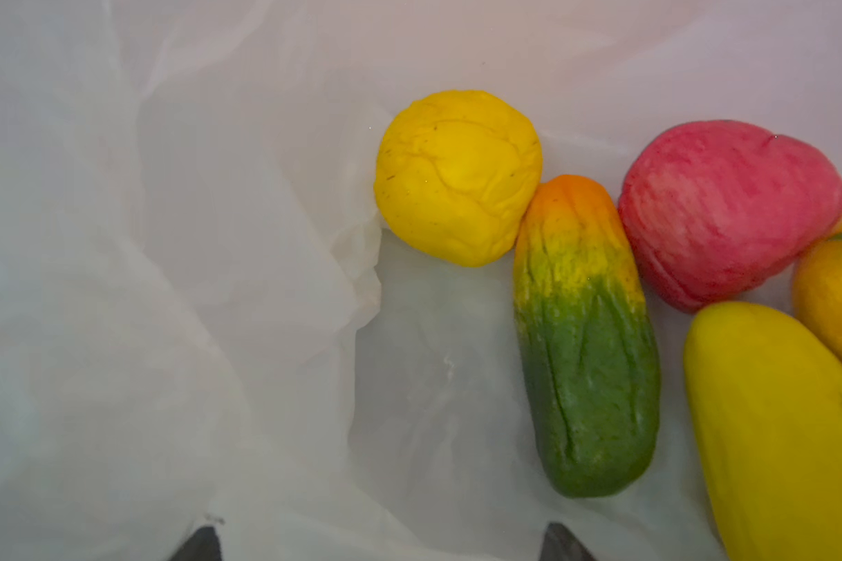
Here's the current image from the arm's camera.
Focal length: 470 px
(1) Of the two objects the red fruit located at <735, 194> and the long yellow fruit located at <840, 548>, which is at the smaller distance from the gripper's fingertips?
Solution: The long yellow fruit.
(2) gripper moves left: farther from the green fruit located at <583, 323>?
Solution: Yes.
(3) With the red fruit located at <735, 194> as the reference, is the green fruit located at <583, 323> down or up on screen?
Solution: Down.
